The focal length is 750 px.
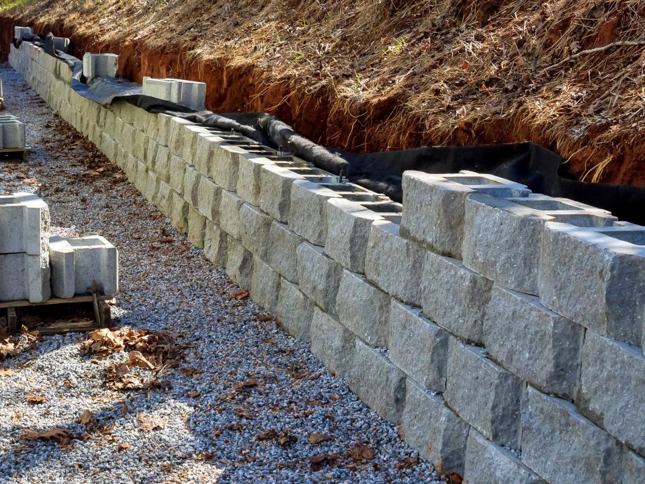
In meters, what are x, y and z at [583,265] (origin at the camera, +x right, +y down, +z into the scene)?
(1.09, 0.10, 3.16)

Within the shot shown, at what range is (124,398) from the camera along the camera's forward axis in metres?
5.29

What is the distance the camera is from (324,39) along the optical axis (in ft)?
33.0

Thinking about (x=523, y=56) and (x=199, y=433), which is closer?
(x=199, y=433)

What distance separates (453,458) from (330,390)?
138 centimetres

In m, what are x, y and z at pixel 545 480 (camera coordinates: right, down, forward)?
(1.04, 1.11, 3.51)

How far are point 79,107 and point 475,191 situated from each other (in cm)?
1331

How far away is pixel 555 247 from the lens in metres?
3.32

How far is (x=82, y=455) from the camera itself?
454 cm

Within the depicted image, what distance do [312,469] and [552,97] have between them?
11.9ft

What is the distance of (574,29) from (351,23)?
389cm

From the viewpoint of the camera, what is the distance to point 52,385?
544 cm

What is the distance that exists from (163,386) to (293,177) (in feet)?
6.60

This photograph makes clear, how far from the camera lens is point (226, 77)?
11234 mm

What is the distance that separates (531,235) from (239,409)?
2.53 meters

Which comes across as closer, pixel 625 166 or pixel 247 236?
pixel 625 166

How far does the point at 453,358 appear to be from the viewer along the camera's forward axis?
13.6ft

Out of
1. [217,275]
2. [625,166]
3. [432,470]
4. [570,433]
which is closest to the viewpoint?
[570,433]

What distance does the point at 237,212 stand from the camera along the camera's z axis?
7.45 metres

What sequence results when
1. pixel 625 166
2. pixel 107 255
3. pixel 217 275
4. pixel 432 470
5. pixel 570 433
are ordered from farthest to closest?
1. pixel 217 275
2. pixel 107 255
3. pixel 625 166
4. pixel 432 470
5. pixel 570 433

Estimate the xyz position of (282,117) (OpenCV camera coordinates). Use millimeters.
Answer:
(-500, -1557, 9430)

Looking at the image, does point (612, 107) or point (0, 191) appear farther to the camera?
point (0, 191)

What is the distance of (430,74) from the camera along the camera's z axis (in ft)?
25.1
